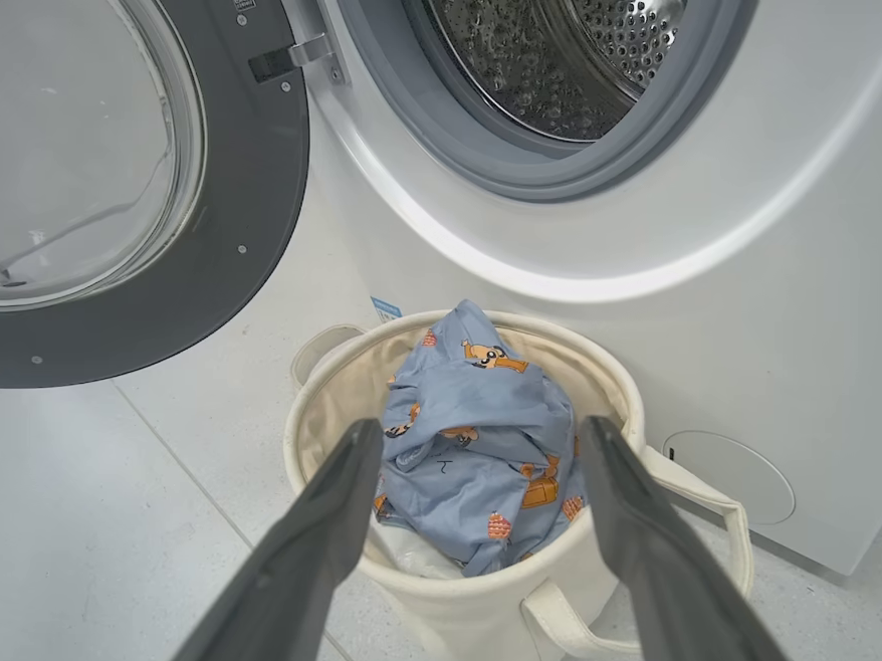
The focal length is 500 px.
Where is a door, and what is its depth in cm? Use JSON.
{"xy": [43, 170], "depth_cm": 36.9}
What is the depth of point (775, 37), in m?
0.232
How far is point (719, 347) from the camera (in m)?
0.346
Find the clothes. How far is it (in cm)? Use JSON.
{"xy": [475, 441], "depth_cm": 38.2}
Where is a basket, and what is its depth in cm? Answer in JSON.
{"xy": [484, 622], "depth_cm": 29.4}
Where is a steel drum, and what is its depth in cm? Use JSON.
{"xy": [574, 59], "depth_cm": 62.3}
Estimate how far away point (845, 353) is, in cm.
28.6
